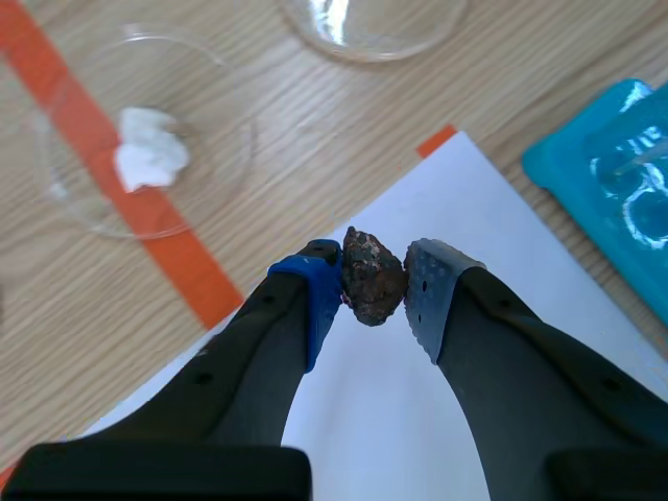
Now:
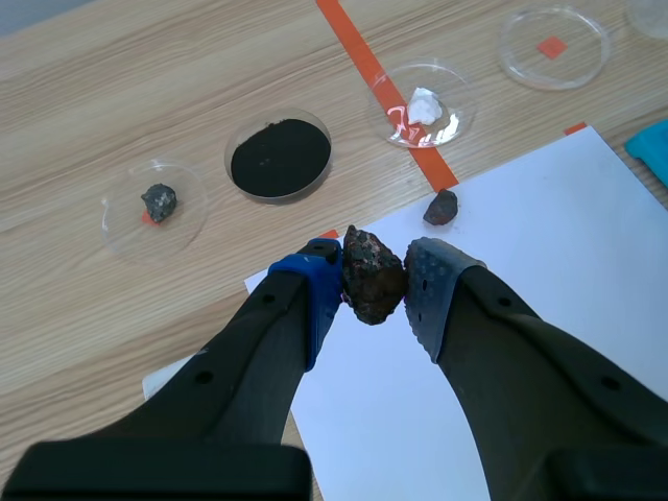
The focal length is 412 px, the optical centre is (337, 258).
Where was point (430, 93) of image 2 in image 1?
[154, 117]
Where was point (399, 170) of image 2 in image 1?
[131, 294]
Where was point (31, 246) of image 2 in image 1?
out of view
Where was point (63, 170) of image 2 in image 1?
out of view
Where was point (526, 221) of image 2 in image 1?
[374, 356]
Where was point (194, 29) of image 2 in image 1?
out of view
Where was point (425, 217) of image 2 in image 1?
hidden
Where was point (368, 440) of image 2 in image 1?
out of view
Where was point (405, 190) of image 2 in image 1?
[149, 336]
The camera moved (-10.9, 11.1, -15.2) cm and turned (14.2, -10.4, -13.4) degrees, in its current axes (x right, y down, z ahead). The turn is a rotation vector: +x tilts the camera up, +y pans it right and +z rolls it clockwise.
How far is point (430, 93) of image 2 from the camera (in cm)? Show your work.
In image 1: (154, 117)
Lens distortion: small
With the camera's turn undone = (154, 117) rotated by (-14.2, 10.4, 13.4) degrees = (267, 202)
Shift in x = 267 − 430 = -163 px
Pixels from centre = 267 − 337 = -70 px
Depth = (focal length × move right − pixels from centre × move ahead) ÷ shift = (412 × (-10.9) − (-70) × (-15.2)) ÷ (-163) = (-4490.8 − 1064) ÷ (-163) = -5554.8 ÷ (-163) = 34.1 cm
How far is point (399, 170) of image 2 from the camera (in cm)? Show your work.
In image 1: (131, 294)
Lens distortion: small
With the camera's turn undone = (131, 294) rotated by (-14.2, 10.4, 13.4) degrees = (197, 354)
Shift in x = 197 − 399 = -202 px
Pixels from centre = 197 − 337 = -140 px
Depth = (focal length × move right − pixels from centre × move ahead) ÷ shift = (412 × (-10.9) − (-140) × (-15.2)) ÷ (-202) = (-4490.8 − 2128) ÷ (-202) = -6618.8 ÷ (-202) = 32.8 cm
